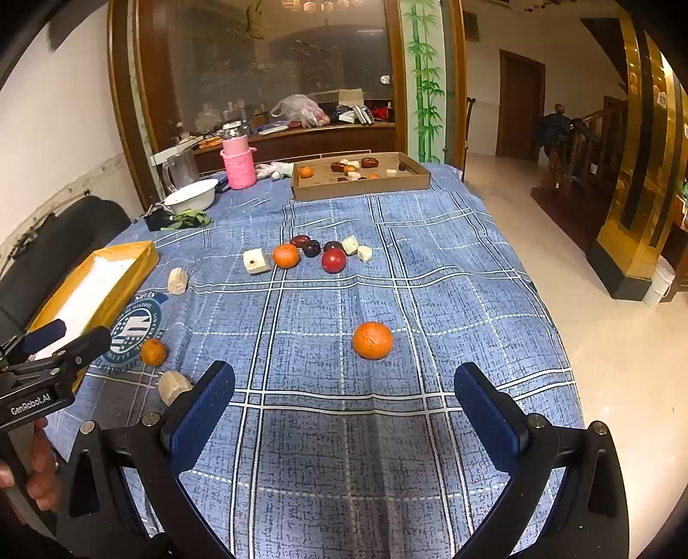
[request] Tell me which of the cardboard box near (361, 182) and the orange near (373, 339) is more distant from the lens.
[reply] The cardboard box.
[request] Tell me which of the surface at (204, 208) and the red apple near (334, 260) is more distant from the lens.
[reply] The surface at (204, 208).
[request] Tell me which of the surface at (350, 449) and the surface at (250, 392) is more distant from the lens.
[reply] The surface at (250, 392).
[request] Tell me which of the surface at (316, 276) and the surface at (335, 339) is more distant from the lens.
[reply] The surface at (316, 276).
